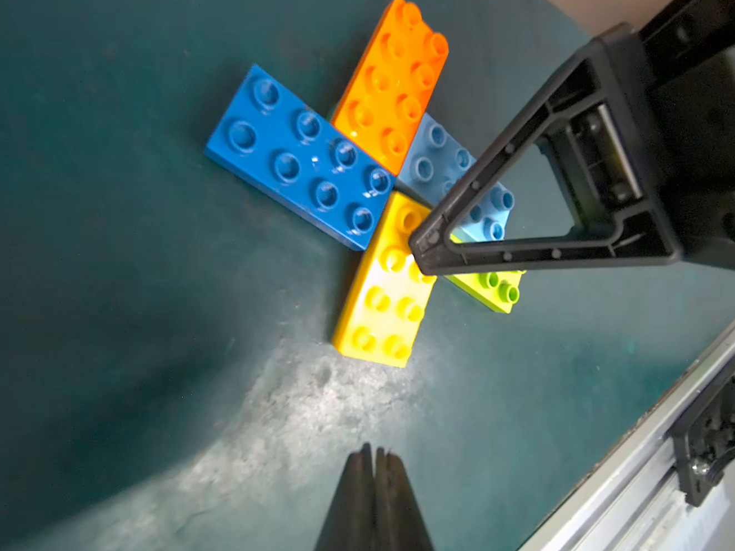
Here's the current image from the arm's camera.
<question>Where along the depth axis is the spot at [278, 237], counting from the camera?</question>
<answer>14.2 centimetres.</answer>
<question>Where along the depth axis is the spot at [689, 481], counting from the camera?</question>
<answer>29.9 centimetres.</answer>
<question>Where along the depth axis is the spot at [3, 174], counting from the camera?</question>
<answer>10.5 centimetres.</answer>
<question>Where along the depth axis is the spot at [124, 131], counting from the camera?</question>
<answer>11.9 centimetres.</answer>
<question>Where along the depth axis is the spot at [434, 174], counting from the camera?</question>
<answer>16.0 centimetres.</answer>
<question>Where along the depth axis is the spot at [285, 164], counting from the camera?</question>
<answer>13.2 centimetres.</answer>
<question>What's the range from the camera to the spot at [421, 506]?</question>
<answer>17.7 centimetres.</answer>
